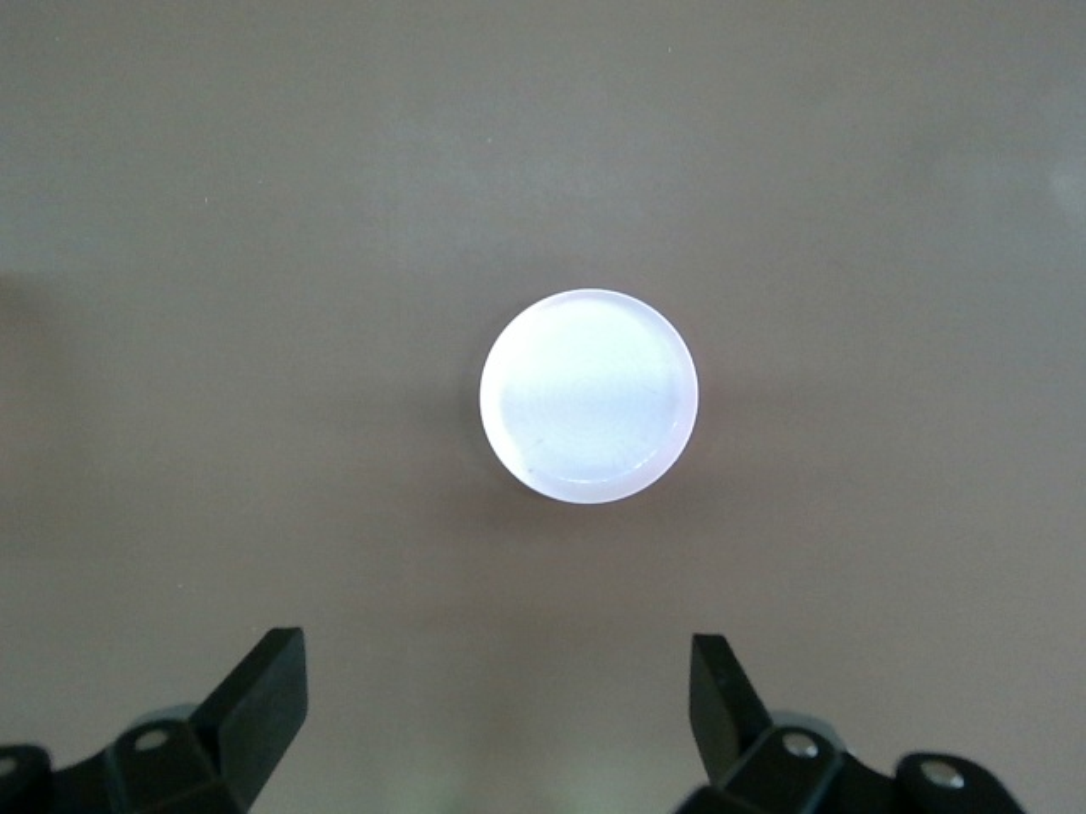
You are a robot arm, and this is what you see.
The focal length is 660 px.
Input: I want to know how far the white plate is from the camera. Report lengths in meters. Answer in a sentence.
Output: The camera is 0.568 meters from the white plate.
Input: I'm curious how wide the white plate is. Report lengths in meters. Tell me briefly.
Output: 0.185 meters wide.
